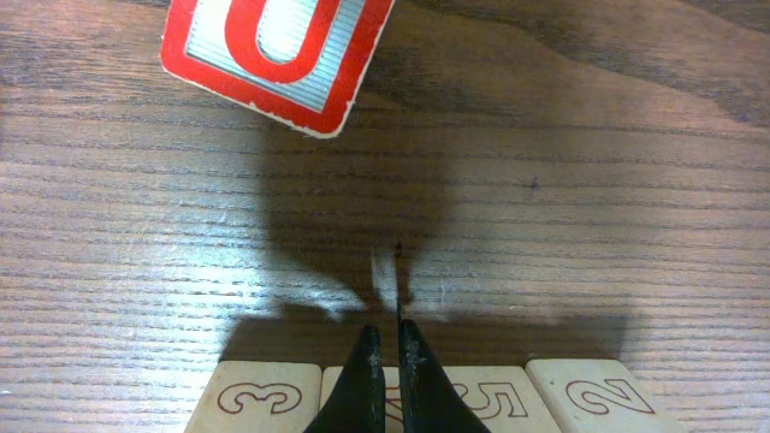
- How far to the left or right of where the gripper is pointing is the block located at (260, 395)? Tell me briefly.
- 31 mm to the left or so.
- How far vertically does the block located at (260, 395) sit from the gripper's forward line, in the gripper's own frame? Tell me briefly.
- Around 13 mm down, I think.
